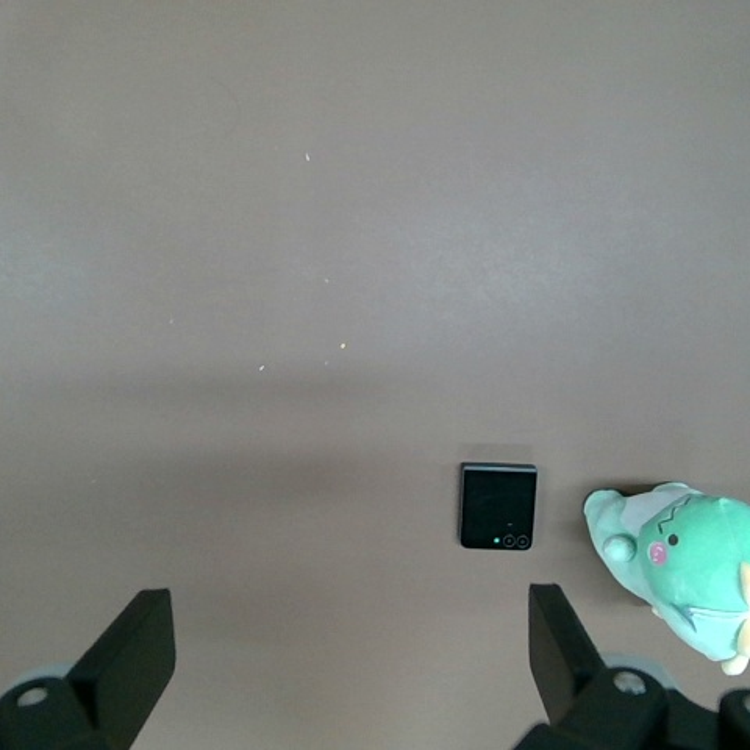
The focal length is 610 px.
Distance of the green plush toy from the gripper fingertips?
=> 35.1 cm
